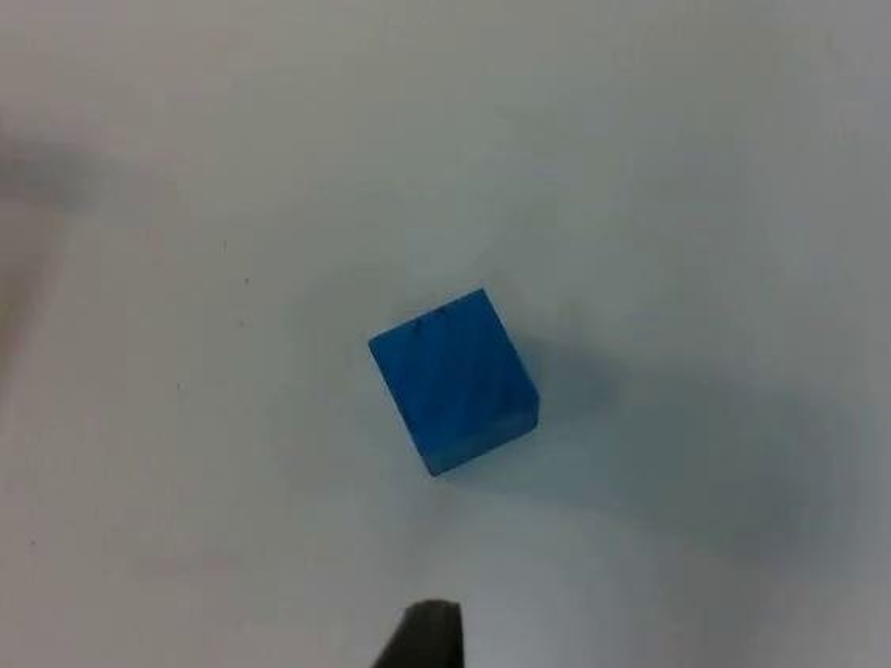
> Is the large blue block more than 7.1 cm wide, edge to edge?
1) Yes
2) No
2) No
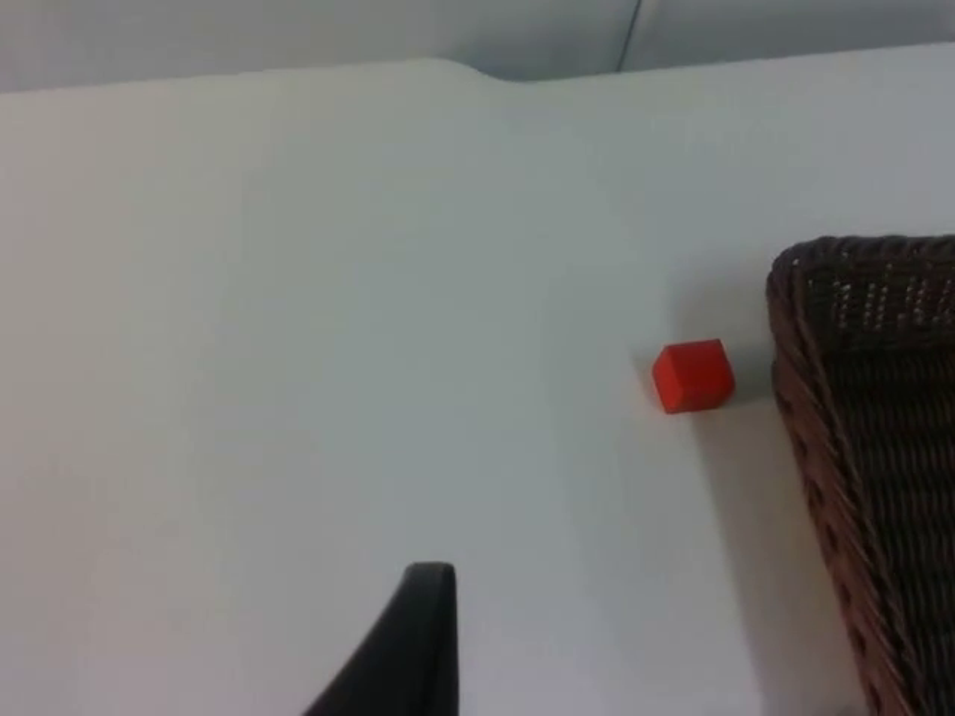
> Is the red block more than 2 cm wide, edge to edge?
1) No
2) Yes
2) Yes
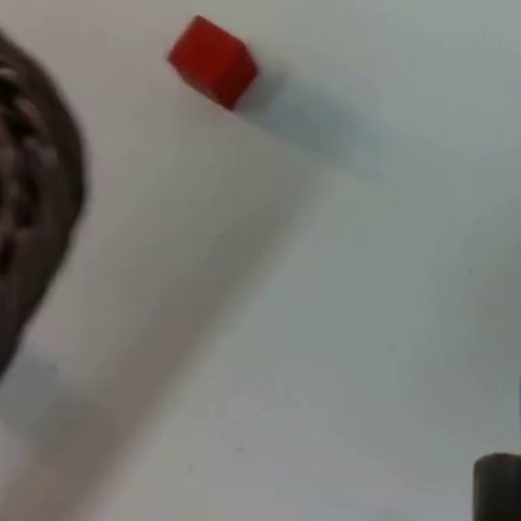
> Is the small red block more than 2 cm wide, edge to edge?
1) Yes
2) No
1) Yes
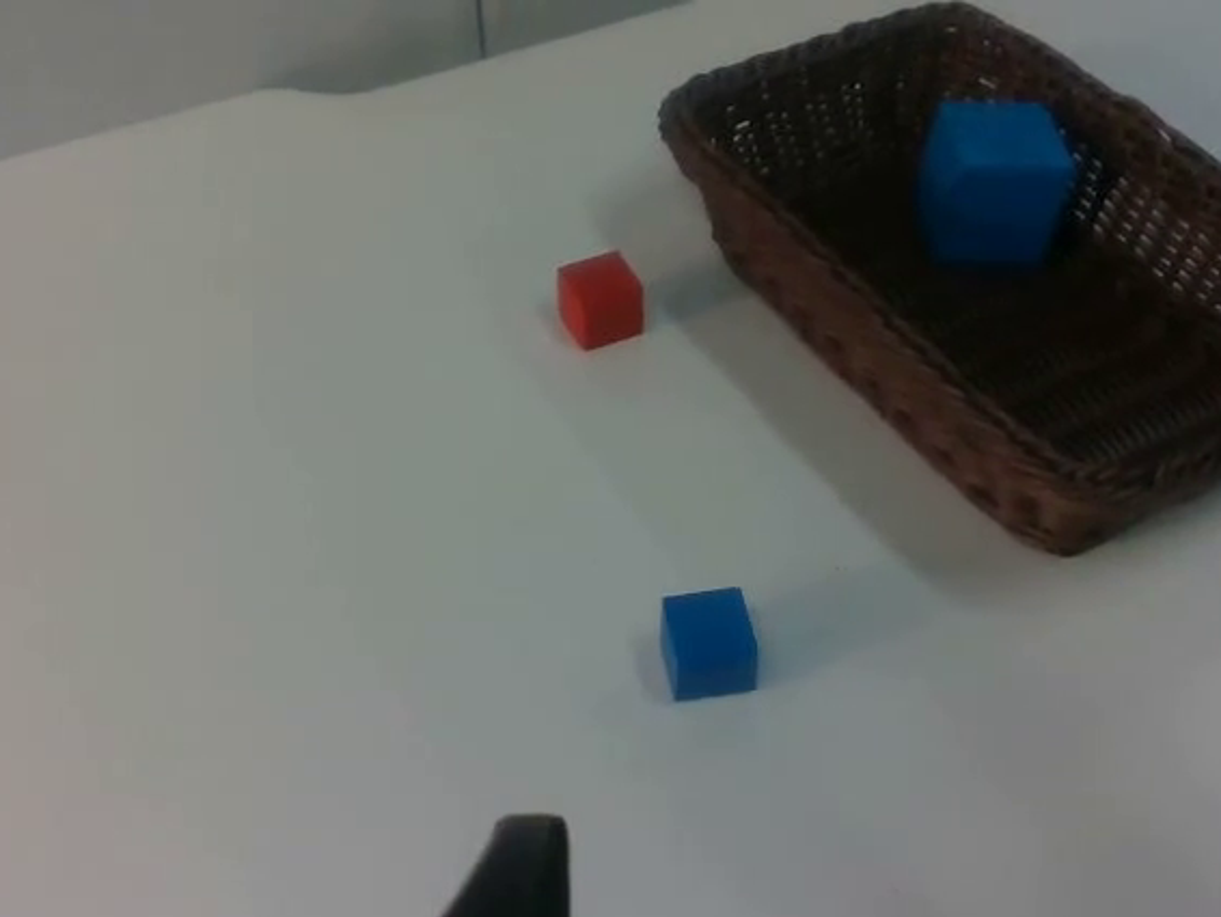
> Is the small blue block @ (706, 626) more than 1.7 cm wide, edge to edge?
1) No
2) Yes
2) Yes
